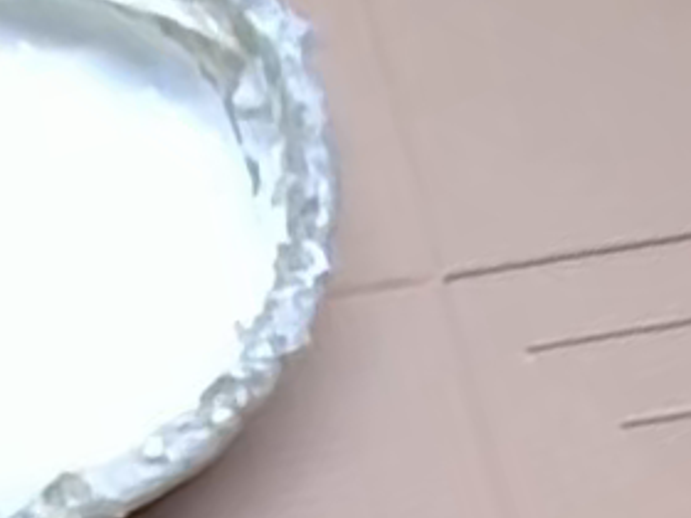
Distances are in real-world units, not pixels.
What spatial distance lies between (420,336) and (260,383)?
0.095 meters

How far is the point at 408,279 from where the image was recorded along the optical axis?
497 mm

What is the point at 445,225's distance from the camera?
1.654 feet

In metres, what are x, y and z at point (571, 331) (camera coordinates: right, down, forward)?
(0.069, 0.022, 0.501)

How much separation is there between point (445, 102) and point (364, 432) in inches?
4.48

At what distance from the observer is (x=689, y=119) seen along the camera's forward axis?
0.533m

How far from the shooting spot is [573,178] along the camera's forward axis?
51.5 centimetres

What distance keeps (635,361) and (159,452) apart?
171 millimetres

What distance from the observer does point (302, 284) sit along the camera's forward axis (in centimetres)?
42.1

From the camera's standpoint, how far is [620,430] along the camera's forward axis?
0.494 meters

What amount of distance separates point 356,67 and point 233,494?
15.0cm

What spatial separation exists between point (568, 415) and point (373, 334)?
0.064 meters

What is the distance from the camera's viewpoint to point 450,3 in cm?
53.4

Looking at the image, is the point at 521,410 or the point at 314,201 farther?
the point at 521,410

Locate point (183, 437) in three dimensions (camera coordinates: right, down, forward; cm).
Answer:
(-4.1, 4.6, 40.3)

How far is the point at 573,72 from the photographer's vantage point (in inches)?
20.87

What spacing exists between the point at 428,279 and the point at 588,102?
0.275ft

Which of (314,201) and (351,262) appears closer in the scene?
(314,201)

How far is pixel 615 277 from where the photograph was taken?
1.663ft

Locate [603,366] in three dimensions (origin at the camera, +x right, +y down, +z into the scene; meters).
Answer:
(0.078, 0.033, 0.500)
